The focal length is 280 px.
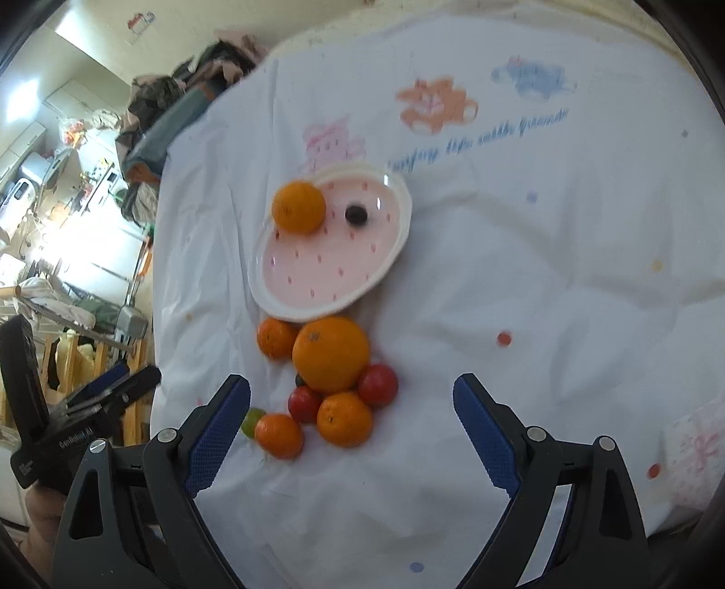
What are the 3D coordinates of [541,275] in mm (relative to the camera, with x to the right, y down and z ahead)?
(144, -20, 176)

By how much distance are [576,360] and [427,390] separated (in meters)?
0.111

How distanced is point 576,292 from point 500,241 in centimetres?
7.6

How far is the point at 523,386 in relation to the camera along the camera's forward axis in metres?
0.151

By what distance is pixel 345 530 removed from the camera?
15.9 cm

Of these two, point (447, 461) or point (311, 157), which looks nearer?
point (447, 461)

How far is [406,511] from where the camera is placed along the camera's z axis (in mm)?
150

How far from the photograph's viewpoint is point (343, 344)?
8.15 inches

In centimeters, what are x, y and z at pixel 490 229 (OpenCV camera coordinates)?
(11.6, -6.0, 20.9)

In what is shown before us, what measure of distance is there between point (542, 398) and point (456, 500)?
0.086 m

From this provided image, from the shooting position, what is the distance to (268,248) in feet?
1.070

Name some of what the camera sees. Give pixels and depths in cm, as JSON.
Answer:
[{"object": "dark grape", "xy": [356, 214], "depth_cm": 27.8}, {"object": "pink plate", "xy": [317, 281], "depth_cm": 28.8}]

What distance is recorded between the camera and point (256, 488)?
20.5cm

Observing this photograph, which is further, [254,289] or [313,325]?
[254,289]

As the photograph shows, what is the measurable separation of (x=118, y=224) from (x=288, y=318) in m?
2.799

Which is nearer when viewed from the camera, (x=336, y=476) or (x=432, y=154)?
(x=336, y=476)

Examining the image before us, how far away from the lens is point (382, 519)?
0.153 m

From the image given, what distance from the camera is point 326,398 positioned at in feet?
0.696
